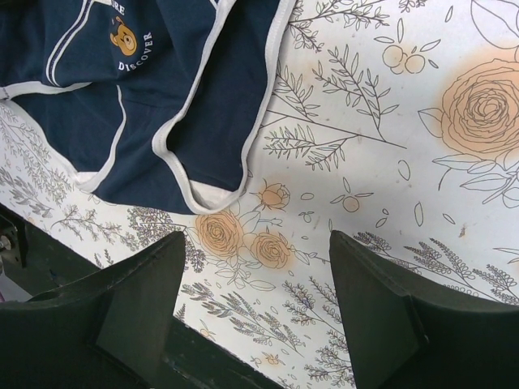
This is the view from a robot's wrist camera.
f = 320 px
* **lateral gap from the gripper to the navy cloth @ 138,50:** 0.066m to the left.
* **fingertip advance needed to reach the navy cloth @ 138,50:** 0.092m.
